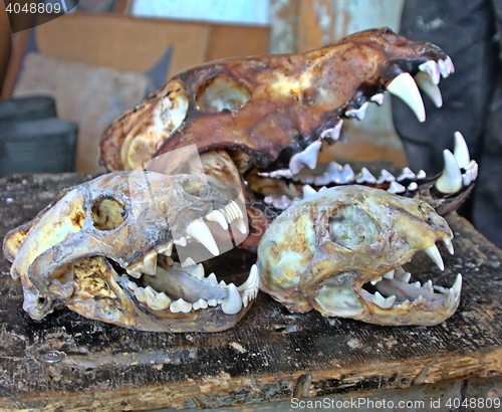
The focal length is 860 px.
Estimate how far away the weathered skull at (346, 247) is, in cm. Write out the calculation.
Endpoints: (257, 246), (461, 276)
Actual size ≈ 11.7 cm
Size in pixels = sqrt((461 - 257)^2 + (276 - 246)^2) = 206 px
Distance from the camera = focal length * actual size / size in pixels = 860 * 11.7 / 206 = 48.8 cm
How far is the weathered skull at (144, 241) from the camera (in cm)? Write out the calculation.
Endpoints: (9, 270), (258, 270)
Actual size ≈ 13.9 cm
Size in pixels = 258 - 9 = 249 px
Distance from the camera = focal length * actual size / size in pixels = 860 * 13.9 / 249 = 48.0 cm
